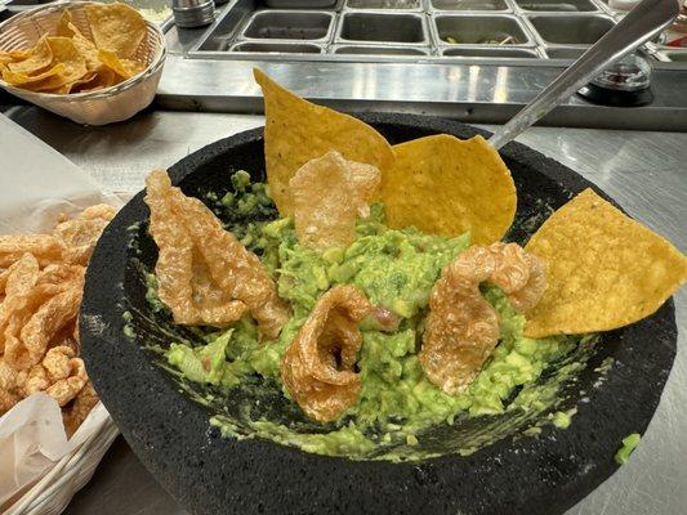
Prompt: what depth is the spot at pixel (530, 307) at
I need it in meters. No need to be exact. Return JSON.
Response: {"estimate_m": 0.28}

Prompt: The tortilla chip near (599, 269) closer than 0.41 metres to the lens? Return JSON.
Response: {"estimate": true}

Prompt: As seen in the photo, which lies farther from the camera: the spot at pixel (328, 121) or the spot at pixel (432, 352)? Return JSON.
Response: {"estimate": "spot at pixel (328, 121)"}

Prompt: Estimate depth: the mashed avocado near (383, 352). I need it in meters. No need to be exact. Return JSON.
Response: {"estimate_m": 0.29}

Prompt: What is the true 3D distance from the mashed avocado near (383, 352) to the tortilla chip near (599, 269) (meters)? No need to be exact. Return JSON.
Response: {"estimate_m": 0.08}

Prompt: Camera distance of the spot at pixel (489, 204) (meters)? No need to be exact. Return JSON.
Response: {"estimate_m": 0.31}

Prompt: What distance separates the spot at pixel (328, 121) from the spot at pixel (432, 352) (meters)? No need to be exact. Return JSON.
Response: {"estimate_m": 0.10}

